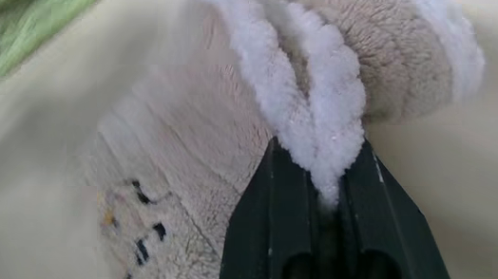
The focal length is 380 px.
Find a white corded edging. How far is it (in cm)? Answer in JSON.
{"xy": [318, 128], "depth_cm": 7.2}
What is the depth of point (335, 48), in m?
0.084
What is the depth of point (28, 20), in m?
0.348
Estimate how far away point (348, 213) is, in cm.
6.4
